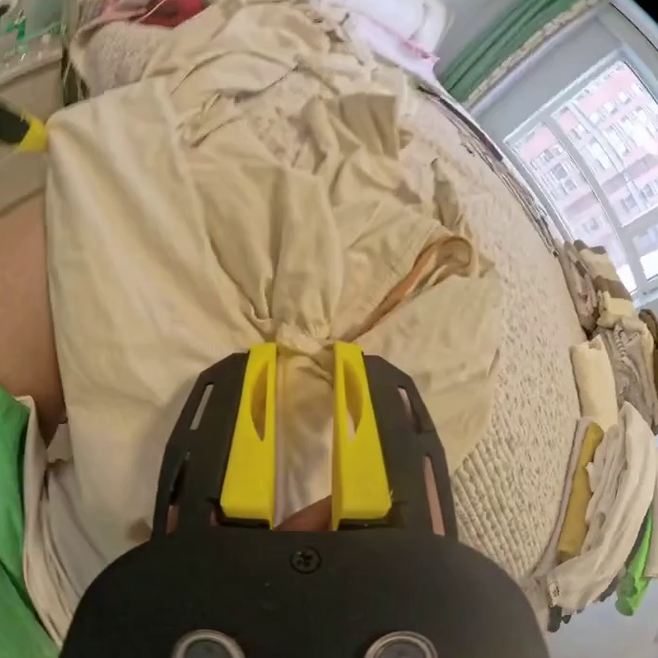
**What's the depth to pixel (378, 148)? Roughly is fine. Answer in a sentence.**
Seen from the camera, pixel (378, 148) lies at a depth of 296 mm.

**what is distance of pixel (493, 529) to the camera
Roughly is fine. Answer in a sentence.**
In this image, the depth of pixel (493, 529) is roughly 240 mm.

**Estimate the distance that separates pixel (384, 472) and pixel (493, 529). Roughly is fine. Tell me briefly.**
As the crow flies, pixel (384, 472) to pixel (493, 529) is 334 mm.

**Which has the larger depth value, pixel (384, 472) or pixel (265, 128)? Answer in a sentence.**
From the camera's viewpoint, the farther of pixel (384, 472) and pixel (265, 128) is pixel (265, 128).

**Tell me how far it is between pixel (265, 128) and pixel (366, 159). Roughly is fine. Tell me briefly.**
Between pixel (265, 128) and pixel (366, 159), the distance is 119 mm.

**Find the difference in distance from the camera, pixel (366, 159) versus pixel (376, 582). Roughly is fine. Answer in a sentence.**
The depth of pixel (366, 159) exceeds that of pixel (376, 582) by 246 mm.

**Depth estimate for pixel (310, 136), please. Roughly is fine. Tell me briefly.**
Pixel (310, 136) is at a depth of 266 mm.

